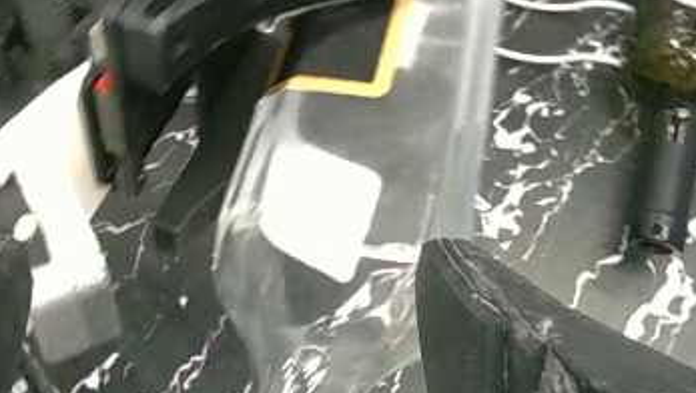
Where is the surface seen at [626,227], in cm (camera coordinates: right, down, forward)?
(16.2, 1.8, 52.6)

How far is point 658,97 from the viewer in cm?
50.3

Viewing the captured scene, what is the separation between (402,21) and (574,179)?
30.9 cm

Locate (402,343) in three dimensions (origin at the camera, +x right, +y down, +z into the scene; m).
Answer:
(0.014, 0.039, 0.236)

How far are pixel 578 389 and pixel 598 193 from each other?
1.543 feet

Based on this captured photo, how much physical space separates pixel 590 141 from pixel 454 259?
17.19 inches

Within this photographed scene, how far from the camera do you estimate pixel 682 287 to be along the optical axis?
20.22 inches

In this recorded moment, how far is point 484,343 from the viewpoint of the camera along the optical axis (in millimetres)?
110

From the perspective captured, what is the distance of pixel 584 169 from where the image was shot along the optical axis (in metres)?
0.54

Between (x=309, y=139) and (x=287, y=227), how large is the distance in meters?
0.03

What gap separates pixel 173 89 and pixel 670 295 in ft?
1.17

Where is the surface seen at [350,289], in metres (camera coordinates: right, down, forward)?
(0.000, 0.025, 0.234)

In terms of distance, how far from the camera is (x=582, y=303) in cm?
51.7

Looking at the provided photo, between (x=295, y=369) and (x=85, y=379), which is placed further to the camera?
(x=85, y=379)

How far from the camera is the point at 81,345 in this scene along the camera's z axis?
0.25 meters

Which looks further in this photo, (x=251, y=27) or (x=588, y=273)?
(x=588, y=273)

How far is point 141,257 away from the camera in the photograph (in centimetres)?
55.8

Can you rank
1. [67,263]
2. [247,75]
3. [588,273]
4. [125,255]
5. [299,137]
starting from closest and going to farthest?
1. [67,263]
2. [299,137]
3. [247,75]
4. [588,273]
5. [125,255]

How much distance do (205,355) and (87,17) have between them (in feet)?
1.02

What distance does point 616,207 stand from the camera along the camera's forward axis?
20.95 inches

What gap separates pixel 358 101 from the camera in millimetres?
246

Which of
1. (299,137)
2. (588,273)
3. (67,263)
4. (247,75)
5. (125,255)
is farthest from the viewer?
(125,255)

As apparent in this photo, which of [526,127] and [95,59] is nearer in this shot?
[95,59]
